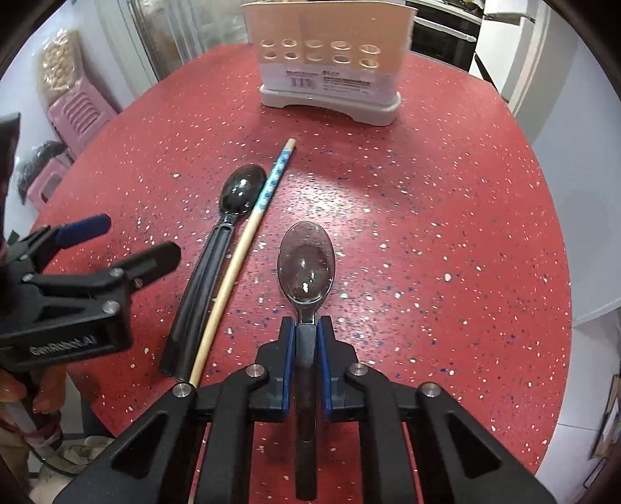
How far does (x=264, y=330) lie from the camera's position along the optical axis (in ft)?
0.43

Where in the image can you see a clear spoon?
(306, 264)

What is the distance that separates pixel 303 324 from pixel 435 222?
0.12 metres

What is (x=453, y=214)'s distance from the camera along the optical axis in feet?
0.50

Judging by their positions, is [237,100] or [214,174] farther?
[237,100]

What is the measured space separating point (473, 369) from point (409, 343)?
5.0 centimetres

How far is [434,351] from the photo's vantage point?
11.7 centimetres

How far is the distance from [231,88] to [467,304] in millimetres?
379

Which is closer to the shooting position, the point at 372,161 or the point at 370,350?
the point at 370,350

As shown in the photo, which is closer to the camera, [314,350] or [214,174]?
[314,350]

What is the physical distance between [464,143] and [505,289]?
165mm

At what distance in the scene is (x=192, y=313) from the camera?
0.13 meters

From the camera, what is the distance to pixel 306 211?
161 mm

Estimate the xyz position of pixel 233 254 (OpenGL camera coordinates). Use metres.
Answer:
(-0.046, 0.007, -0.151)

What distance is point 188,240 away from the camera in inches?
6.26

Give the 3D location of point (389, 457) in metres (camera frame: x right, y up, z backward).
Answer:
(0.021, -0.047, -0.042)

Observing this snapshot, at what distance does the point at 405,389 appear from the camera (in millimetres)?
70

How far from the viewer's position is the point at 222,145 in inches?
7.96

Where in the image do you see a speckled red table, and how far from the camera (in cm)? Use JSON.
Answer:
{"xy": [446, 202], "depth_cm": 15.8}

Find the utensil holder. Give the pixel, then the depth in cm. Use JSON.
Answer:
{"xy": [330, 65], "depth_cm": 15.7}
